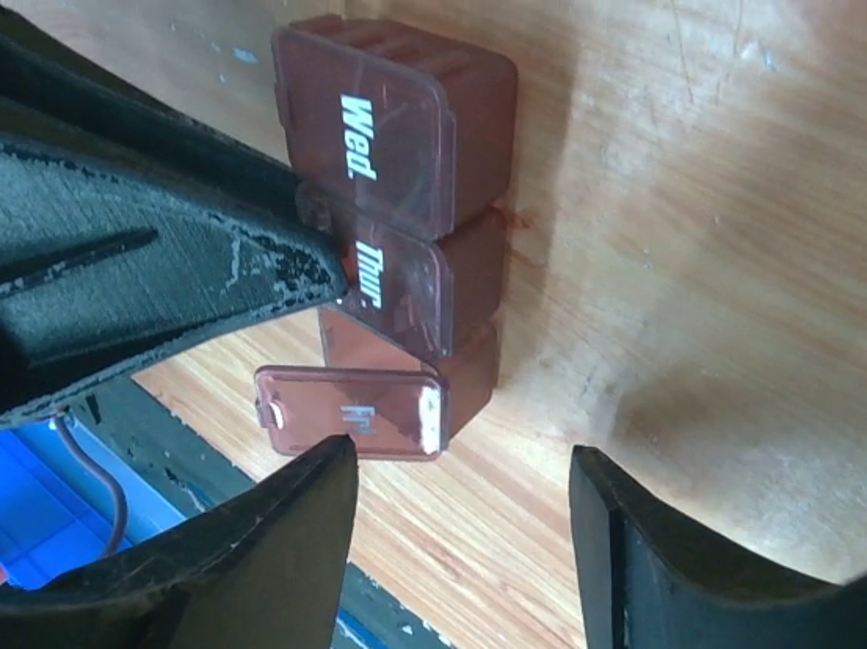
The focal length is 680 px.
[request] Tell me the along-axis distance from the gripper's tips to the brown pill organizer at (394, 94). (in cm)
[reply] 2
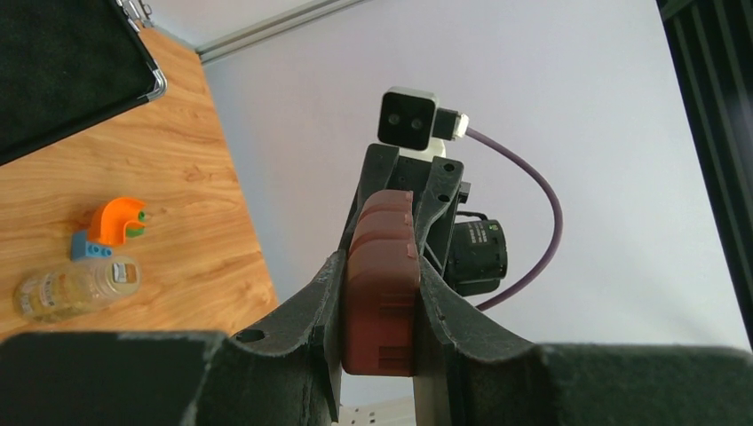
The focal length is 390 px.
[request] Tell me the along-axis distance from the gripper's tips to the black case at (82, 74). (in cm)
[reply] 17
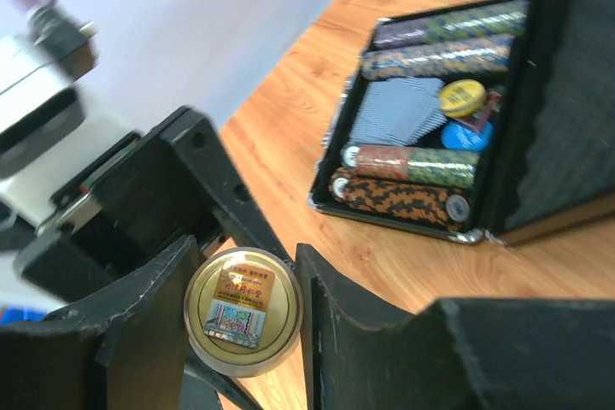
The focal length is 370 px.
[request] Tell me the along-axis distance from the gripper's tips to the black case at (550, 185). (in cm)
[reply] 11
